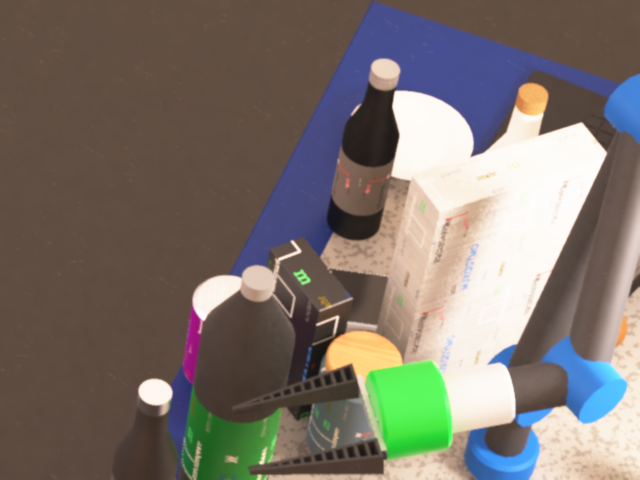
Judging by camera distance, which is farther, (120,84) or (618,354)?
(120,84)

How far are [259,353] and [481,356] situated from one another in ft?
1.300

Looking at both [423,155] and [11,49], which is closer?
[423,155]

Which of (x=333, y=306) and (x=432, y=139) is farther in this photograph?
(x=432, y=139)

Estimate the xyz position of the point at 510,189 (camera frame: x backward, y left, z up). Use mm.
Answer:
(-2526, -185, 49)

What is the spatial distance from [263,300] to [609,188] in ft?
1.083

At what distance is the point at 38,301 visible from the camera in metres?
3.648

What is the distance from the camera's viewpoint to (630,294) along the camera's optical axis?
2.802 meters

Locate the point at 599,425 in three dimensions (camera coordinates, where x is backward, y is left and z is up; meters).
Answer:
(-2.720, -0.292, -0.194)

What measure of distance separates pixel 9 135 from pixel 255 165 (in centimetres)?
36.8

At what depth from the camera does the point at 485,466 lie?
2.624m

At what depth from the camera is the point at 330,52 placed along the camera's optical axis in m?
4.083

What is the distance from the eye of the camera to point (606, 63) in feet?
13.630

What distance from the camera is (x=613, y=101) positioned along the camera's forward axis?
2355 millimetres

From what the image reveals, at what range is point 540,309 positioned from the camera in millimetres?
2502

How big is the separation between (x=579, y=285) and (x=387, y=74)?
36.5 centimetres

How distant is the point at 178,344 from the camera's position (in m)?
3.629
